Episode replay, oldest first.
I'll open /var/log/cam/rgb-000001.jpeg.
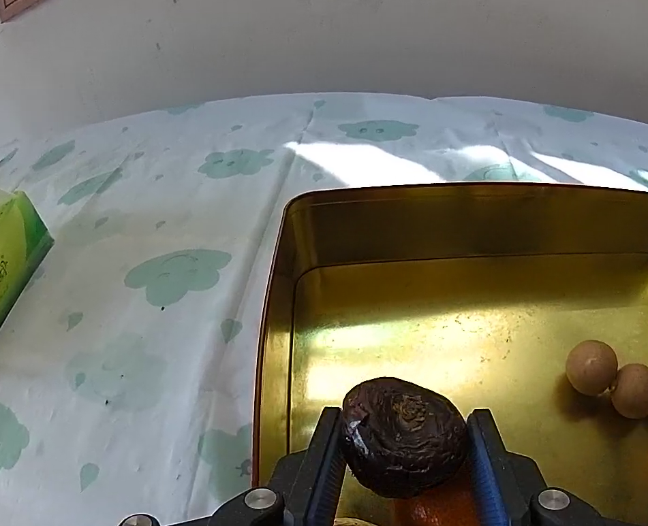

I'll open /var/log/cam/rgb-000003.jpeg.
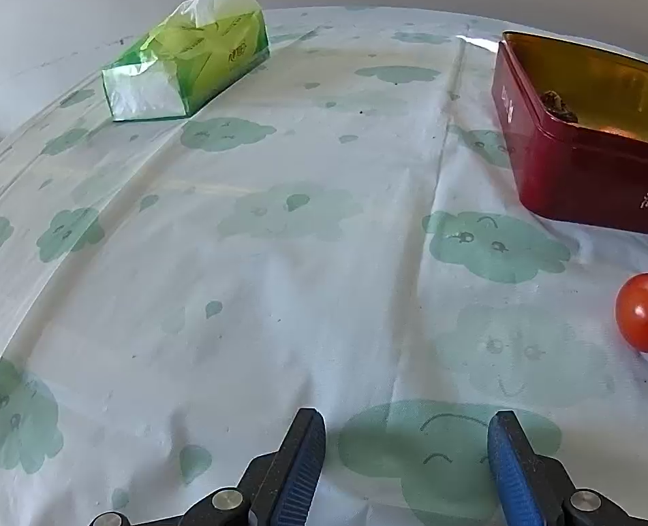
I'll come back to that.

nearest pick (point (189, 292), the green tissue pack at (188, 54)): point (189, 292)
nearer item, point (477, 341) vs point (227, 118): point (477, 341)
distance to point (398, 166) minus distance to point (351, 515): 11.6 centimetres
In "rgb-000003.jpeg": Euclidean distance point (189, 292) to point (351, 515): 11.1 centimetres
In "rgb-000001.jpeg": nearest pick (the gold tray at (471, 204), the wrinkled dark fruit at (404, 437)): the wrinkled dark fruit
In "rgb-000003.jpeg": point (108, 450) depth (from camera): 12.6 centimetres
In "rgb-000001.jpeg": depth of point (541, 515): 5.8 centimetres
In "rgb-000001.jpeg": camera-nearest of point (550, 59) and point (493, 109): point (493, 109)
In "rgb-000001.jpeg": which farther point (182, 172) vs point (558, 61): point (558, 61)
